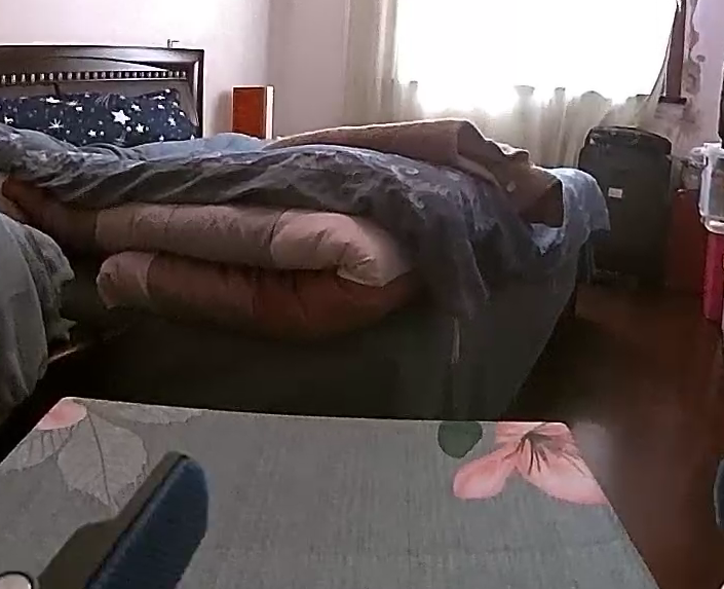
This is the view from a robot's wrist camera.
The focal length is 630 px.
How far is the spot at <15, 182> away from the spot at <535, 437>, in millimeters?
Roughly 1176 millimeters
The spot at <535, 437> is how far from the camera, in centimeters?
Roughly 62.2 centimeters
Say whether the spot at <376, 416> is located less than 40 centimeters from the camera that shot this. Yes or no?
No
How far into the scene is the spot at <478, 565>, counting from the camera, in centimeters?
Roughly 43.7 centimeters
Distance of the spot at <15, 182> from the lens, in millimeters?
Roughly 1216 millimeters
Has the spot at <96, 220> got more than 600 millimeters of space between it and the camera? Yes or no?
Yes
